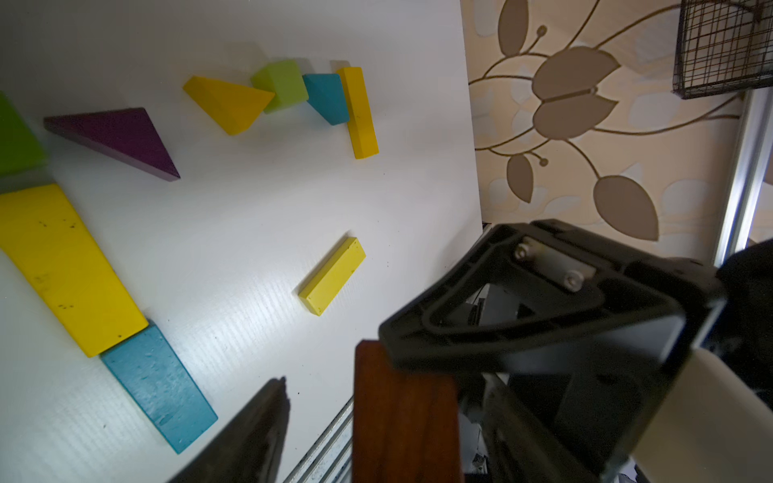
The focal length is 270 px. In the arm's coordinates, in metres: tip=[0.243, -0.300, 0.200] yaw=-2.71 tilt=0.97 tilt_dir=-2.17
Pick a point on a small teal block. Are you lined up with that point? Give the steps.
Small teal block: pixel (143, 363)
Going straight down, the gripper lands at: (200, 305)
Gap right in the picture ≈ -0.036 m
Gap up in the picture ≈ -0.025 m
Picture right, in the arm's axes = (cos(yaw), sin(yaw)) = (cos(-2.71), sin(-2.71)) = (-0.908, -0.418)
Picture up, in the arm's axes = (-sin(yaw), cos(yaw)) = (0.418, -0.908)
Move = gap right × picture right + gap up × picture up = -0.036 × (-0.908, -0.418) + (-0.025) × (0.418, -0.908) = (0.022, 0.038) m
Goal = tip + move = (0.243, -0.300) + (0.022, 0.038) = (0.265, -0.262) m
Length of the move = √(0.022² + 0.038²) = 0.044 m
Lined up (within 0.02 m)? 0.044 ≥ 0.02, so no
